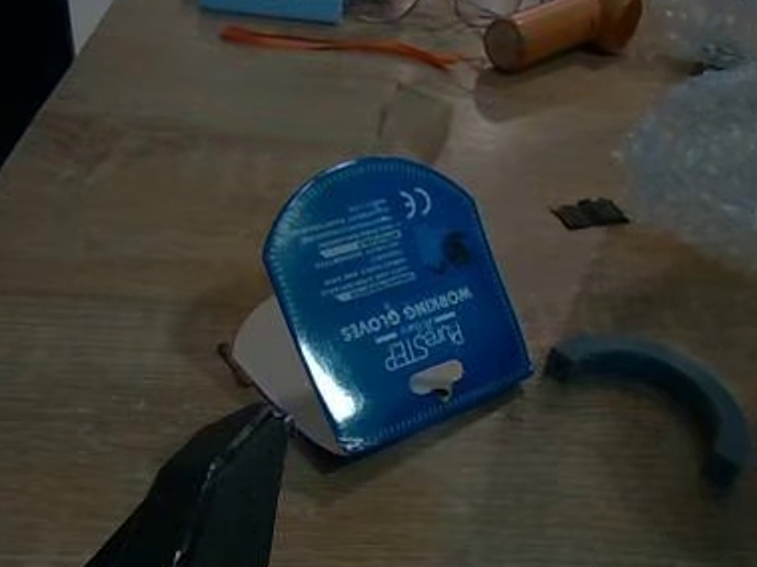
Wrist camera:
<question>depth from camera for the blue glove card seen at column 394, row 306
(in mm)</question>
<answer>235 mm, roughly.</answer>
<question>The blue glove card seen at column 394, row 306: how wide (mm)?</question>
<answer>The blue glove card seen at column 394, row 306: about 85 mm.</answer>
